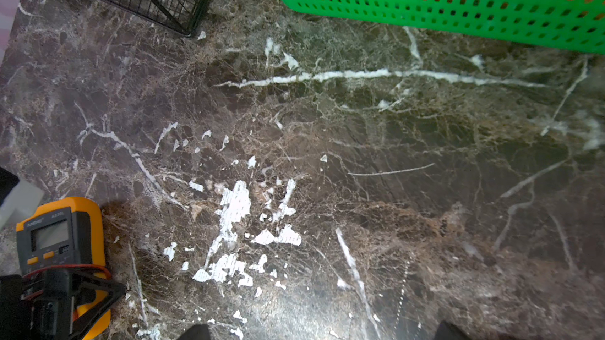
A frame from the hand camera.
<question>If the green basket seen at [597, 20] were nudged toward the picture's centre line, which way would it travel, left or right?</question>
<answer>Left</answer>
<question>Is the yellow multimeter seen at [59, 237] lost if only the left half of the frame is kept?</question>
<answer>No</answer>
